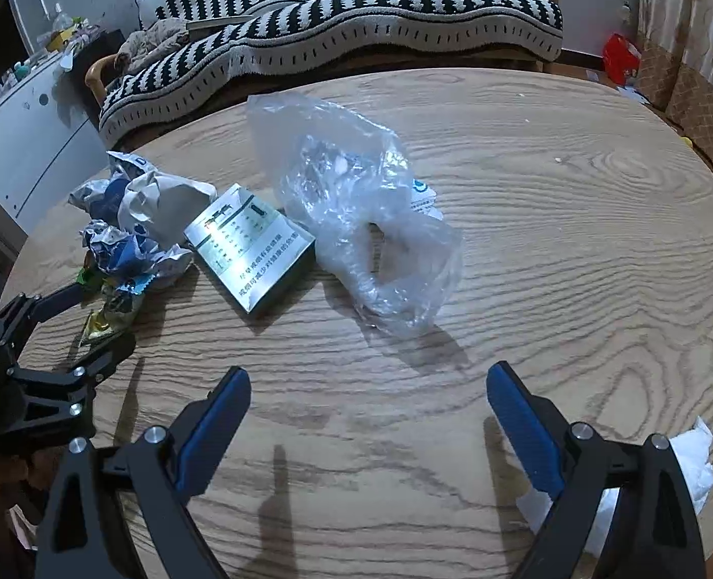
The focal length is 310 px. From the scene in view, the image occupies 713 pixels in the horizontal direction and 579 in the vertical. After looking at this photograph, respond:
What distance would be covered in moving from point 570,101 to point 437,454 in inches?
14.63

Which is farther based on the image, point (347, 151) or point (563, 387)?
point (347, 151)

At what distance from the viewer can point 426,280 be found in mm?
137

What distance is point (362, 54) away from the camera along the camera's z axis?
0.70m

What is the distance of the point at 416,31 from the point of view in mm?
639

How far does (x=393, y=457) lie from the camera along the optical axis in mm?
123

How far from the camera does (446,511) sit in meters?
0.11

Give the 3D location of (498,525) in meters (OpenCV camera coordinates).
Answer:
(0.060, 0.104, 0.097)

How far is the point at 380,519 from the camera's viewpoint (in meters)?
0.11

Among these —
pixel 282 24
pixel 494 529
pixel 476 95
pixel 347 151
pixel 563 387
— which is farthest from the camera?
pixel 282 24

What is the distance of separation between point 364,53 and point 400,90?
621 mm

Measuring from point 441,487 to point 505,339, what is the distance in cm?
7.7

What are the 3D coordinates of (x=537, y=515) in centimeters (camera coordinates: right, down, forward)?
(7.9, 10.2, 9.4)

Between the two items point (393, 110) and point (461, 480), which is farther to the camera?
point (393, 110)

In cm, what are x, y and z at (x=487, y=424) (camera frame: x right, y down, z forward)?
(5.8, 6.1, 12.2)

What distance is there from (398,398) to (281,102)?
0.594 ft

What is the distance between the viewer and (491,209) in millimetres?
181

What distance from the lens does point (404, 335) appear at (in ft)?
0.49

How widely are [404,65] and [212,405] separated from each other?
96.6 centimetres

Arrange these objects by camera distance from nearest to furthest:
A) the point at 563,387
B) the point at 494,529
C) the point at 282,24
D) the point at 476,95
1. the point at 494,529
2. the point at 563,387
3. the point at 476,95
4. the point at 282,24

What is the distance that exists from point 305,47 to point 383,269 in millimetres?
855

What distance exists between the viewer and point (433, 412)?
0.13 m

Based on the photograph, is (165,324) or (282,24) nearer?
(165,324)
